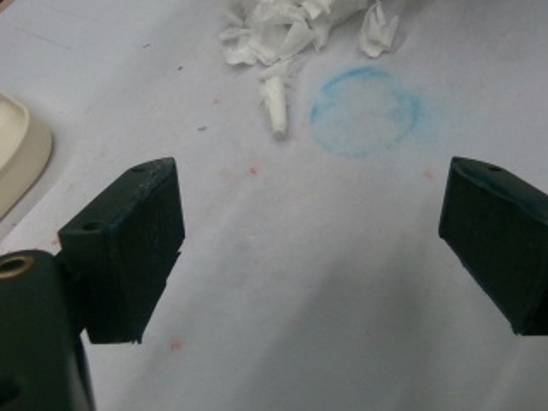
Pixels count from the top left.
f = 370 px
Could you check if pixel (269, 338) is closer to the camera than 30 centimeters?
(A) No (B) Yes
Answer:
B
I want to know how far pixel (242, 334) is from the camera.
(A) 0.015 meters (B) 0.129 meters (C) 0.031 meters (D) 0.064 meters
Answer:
B
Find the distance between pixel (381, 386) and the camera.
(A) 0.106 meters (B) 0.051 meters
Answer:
A
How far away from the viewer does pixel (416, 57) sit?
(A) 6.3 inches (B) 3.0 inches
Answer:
A
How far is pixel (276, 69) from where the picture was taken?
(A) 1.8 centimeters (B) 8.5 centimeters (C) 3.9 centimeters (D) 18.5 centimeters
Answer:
D
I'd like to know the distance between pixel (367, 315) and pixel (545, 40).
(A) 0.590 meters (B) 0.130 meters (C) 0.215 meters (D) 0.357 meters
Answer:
B
